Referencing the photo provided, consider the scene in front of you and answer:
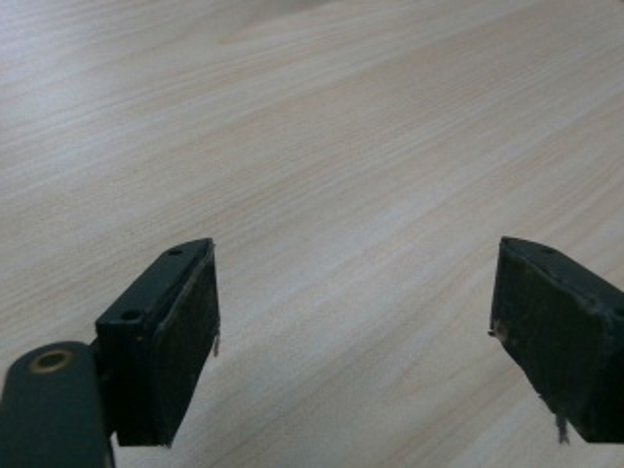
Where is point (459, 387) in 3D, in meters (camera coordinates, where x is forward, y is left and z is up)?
(0.126, -0.044, -0.046)

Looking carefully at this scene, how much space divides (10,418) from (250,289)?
8.7 centimetres

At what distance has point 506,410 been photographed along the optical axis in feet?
0.404

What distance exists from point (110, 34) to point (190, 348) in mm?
189

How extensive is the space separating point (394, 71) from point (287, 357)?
0.504 ft

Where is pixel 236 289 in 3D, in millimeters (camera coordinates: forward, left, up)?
(138, 24, -18)

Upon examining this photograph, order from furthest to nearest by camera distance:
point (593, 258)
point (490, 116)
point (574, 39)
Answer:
point (574, 39)
point (490, 116)
point (593, 258)

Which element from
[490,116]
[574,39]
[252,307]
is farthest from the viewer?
[574,39]

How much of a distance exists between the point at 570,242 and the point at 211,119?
153mm

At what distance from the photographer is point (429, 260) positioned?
0.150 meters

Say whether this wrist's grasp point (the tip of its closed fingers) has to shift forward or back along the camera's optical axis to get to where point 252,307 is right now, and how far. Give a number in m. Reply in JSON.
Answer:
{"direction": "forward", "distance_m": 0.022}

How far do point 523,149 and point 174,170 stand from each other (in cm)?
15.0

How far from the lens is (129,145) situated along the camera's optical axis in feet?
0.552

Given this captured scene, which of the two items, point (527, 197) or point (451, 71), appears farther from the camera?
point (451, 71)

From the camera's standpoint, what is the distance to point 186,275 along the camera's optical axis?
81 millimetres

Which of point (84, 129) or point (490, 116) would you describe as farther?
point (490, 116)

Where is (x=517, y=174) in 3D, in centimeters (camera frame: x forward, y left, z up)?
(17.8, -8.8, 2.5)

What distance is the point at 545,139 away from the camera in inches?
7.58

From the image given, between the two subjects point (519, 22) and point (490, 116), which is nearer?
point (490, 116)

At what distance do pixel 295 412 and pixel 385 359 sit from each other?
0.031 m

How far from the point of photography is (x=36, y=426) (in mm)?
52

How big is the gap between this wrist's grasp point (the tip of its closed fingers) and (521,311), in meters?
0.042

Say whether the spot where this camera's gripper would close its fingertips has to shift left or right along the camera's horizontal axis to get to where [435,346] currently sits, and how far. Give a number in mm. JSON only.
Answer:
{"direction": "right", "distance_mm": 26}

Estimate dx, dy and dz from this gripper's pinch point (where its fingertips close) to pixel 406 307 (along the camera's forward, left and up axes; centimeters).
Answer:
(2.6, -1.9, -1.7)

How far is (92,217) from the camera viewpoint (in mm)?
148

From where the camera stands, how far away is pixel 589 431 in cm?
6.8

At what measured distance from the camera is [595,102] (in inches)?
8.34
